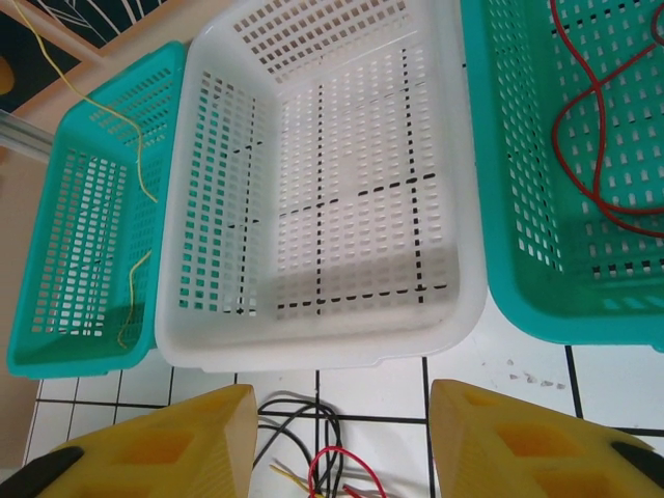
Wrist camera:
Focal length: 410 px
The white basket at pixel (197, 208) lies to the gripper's left.
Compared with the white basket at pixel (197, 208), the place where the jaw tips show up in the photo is lower.
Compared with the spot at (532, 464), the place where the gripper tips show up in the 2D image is higher.
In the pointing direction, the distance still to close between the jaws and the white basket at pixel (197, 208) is 0.291 m.
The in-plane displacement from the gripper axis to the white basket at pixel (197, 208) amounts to 0.128 m left and 0.060 m down.
